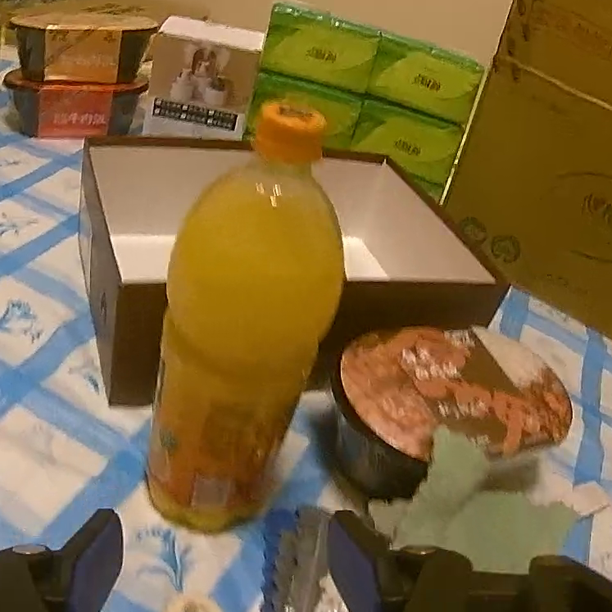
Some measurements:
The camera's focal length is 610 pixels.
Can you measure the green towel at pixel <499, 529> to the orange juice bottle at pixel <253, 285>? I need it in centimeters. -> 26.7
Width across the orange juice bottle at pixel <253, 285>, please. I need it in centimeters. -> 8.1
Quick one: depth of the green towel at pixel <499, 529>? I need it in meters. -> 0.398
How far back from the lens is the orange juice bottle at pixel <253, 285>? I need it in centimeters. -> 27.5
